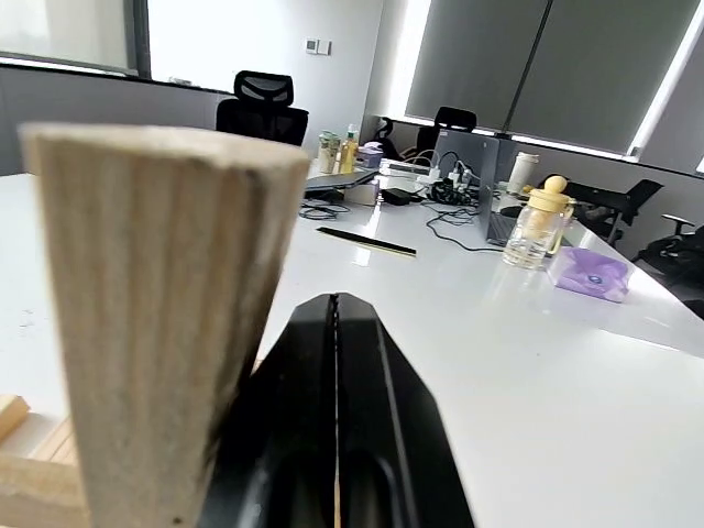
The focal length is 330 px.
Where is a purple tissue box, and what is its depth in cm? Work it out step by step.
Pixel: (578, 270)
Opposite edges: (584, 293), (595, 253)
Size in pixels = √((595 − 584)² + (293 − 253)²) = 41 px
Actual size ≈ 8.3 cm
Depth = focal length × actual size / size in pixels = 330 × 8.3 / 41 = 66.8 cm
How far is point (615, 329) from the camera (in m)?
0.535
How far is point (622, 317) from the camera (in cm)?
57.7
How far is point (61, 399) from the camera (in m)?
0.268
